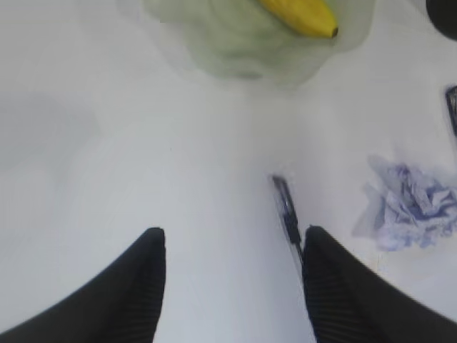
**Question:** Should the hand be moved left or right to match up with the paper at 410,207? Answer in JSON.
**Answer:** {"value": "right"}

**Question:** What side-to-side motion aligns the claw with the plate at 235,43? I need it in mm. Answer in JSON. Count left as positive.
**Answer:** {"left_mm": -3}

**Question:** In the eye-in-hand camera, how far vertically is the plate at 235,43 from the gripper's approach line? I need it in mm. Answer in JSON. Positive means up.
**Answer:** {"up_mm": 55}

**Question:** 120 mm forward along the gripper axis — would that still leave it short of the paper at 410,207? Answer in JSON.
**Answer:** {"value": true}

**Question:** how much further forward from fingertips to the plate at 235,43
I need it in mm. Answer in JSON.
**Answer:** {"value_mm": 267}

